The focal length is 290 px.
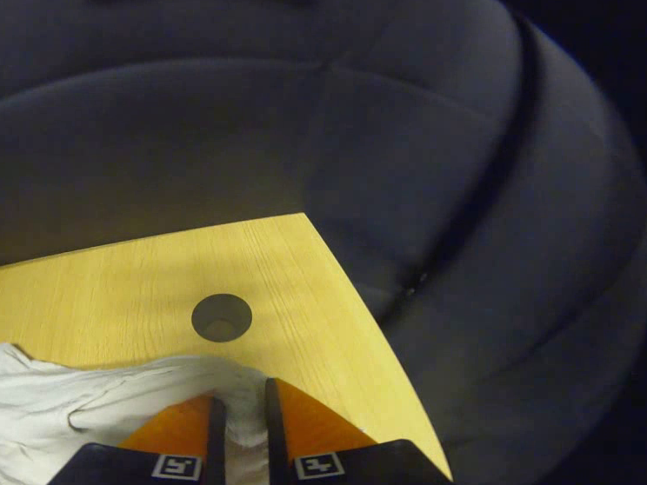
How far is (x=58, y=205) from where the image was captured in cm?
17.2

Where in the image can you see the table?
[137, 289]

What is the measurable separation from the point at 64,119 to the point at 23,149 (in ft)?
0.167

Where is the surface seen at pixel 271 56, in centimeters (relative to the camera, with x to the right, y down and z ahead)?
(-2.5, -16.5, 16.8)

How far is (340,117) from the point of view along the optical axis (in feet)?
0.820

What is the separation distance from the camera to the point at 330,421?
0.270 ft

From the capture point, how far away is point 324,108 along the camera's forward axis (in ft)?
0.764

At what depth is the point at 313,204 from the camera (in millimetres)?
347

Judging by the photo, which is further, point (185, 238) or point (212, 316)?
point (185, 238)

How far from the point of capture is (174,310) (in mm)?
206

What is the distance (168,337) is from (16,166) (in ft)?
0.732

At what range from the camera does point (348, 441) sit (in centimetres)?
6.7

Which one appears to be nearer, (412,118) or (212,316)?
(212,316)

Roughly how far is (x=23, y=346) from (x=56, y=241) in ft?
0.469

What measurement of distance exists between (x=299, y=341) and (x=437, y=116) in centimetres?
33.0

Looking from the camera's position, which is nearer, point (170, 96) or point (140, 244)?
point (170, 96)

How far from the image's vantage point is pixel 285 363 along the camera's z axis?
0.191 m

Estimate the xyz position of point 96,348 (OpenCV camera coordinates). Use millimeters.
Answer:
(-176, 98, 151)
